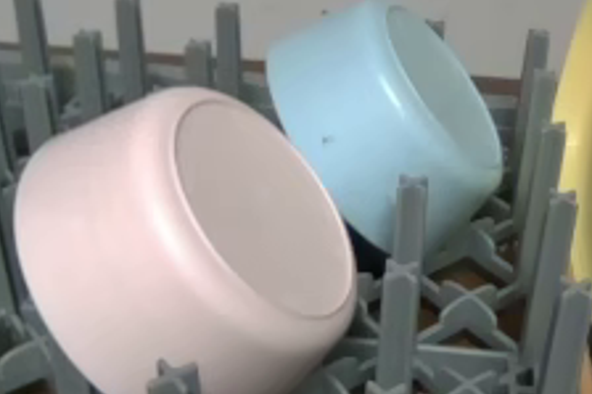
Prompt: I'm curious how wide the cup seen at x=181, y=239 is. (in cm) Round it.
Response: 10 cm

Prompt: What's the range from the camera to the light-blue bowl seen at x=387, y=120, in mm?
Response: 334 mm

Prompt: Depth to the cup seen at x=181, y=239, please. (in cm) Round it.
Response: 24 cm

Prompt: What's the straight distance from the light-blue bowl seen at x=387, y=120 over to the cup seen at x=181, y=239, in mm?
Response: 115 mm

